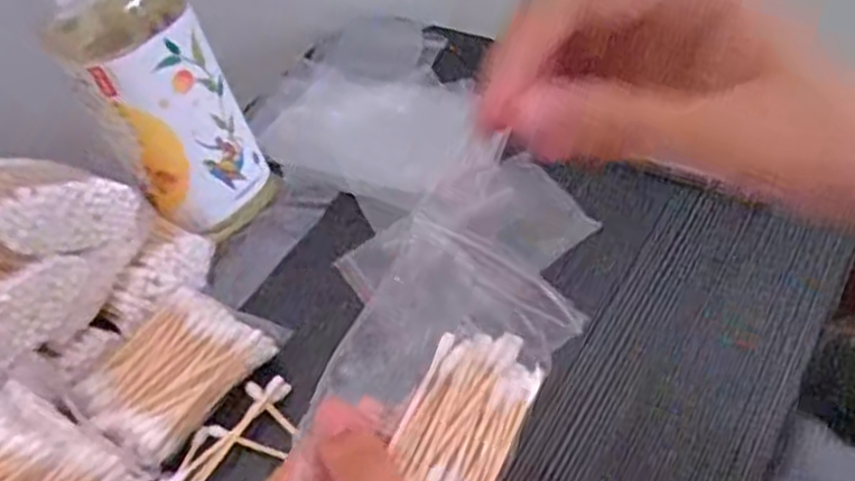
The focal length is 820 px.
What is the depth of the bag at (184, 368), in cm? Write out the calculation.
Edge pixels: (104, 437), (232, 312)
True size ≈ 8.5 cm
Apparent size = √((232 − 104)² + (437 − 312)²) = 179 px
Distance = focal length × true size / apparent size = 820 × 8.5 / 179 = 38.9 cm
